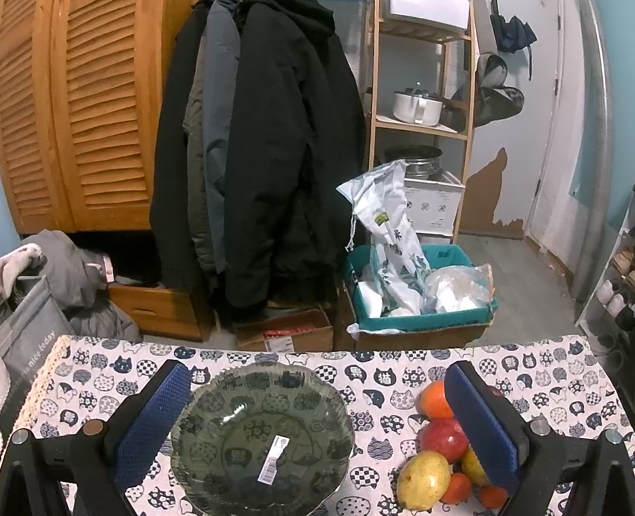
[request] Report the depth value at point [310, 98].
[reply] About 58.9 cm
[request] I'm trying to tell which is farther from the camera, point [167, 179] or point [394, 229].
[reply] Point [394, 229]
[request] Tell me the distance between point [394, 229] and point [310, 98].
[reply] About 36.9 cm
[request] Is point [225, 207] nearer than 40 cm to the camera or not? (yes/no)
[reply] No
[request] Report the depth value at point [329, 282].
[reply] About 99.6 cm
